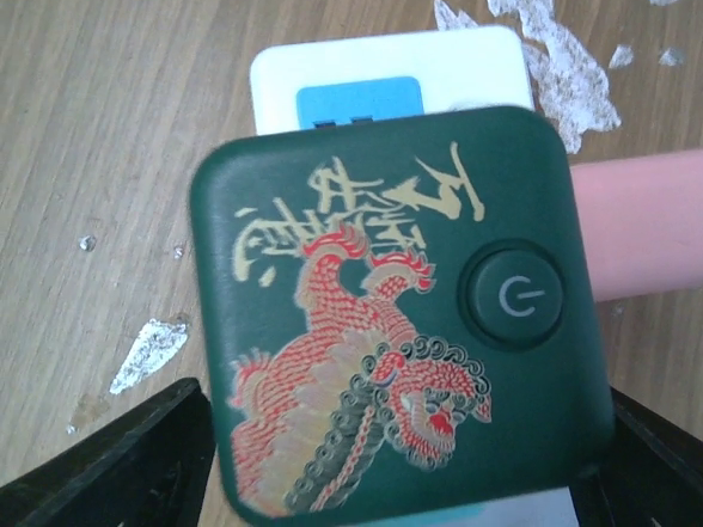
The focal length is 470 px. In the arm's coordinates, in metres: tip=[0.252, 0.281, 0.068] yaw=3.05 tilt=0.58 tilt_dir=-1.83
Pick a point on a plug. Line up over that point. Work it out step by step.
Plug: at (401, 325)
Spot straight below the gripper: (386, 402)
Error right in the picture ≈ -0.002 m
Error up in the picture ≈ 0.018 m
Picture right, in the arm's axes = (cos(yaw), sin(yaw)) = (cos(3.05), sin(3.05)) = (-0.996, 0.091)
Picture up, in the arm's axes = (-sin(yaw), cos(yaw)) = (-0.091, -0.996)
Move = error right * picture right + error up * picture up = -0.002 * (-0.996, 0.091) + 0.018 * (-0.091, -0.996) = (0.000, -0.018) m
Target = tip + move = (0.252, 0.281) + (0.000, -0.018) = (0.252, 0.263) m
Length of the move = sqrt(0.000^2 + (-0.018)^2) = 0.018 m
Lined up before moving (within 0.02 m)? 0.018 < 0.02, so yes
